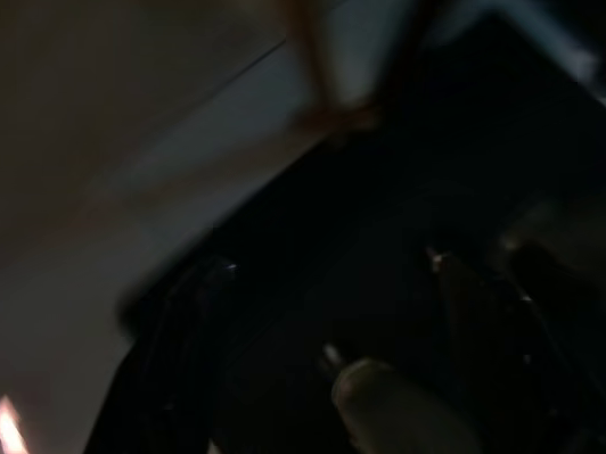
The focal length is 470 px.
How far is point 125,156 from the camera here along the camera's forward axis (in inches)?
31.57

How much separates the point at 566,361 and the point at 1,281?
2.974ft

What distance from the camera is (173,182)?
79.9cm

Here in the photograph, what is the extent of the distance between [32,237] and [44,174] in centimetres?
11.2

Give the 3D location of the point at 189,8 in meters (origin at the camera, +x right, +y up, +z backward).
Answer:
(-0.212, 0.411, -0.839)

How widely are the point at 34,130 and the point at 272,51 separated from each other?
451 millimetres

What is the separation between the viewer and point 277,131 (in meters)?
0.818

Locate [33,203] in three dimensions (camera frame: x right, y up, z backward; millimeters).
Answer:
(-472, 42, -791)

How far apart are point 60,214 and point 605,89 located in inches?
40.73

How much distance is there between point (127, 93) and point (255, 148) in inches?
10.05

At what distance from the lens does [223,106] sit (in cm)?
82.1

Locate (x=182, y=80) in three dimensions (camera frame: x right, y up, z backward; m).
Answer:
(-0.218, 0.269, -0.823)

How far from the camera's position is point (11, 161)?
2.603ft

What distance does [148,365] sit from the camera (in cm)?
7.5

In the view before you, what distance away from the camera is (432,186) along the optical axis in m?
0.818

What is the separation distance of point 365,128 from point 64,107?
54.1 cm

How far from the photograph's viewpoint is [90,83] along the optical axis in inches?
31.91

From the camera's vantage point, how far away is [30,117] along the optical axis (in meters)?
0.799
